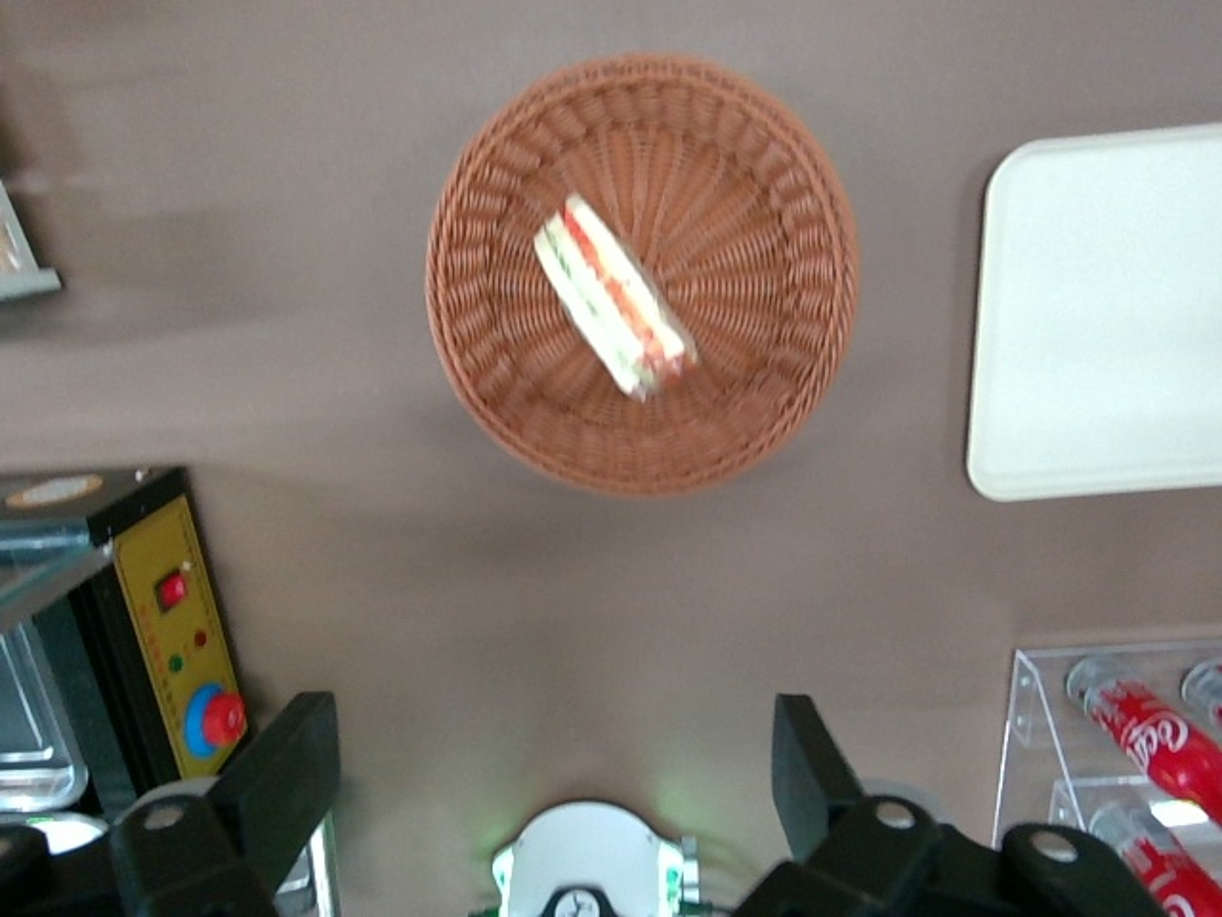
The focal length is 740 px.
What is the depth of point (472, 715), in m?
0.68
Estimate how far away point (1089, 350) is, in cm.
55.9
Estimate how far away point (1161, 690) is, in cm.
65.5
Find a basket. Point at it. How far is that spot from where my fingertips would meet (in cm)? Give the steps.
Where the fingertips would meet: pixel (561, 705), depth: about 16.3 cm
Basket: pixel (694, 163), depth: about 51.4 cm
Ahead = object depth - fingertip depth = 51.4 - 16.3 = 35.1 cm
Right of the fingertips: about 6.6 cm
Down from the fingertips: about -26.5 cm
Distance = sqrt(ahead^2 + right^2 + down^2) = sqrt(35.1^2 + 6.6^2 + (-26.5)^2) = 44.5 cm
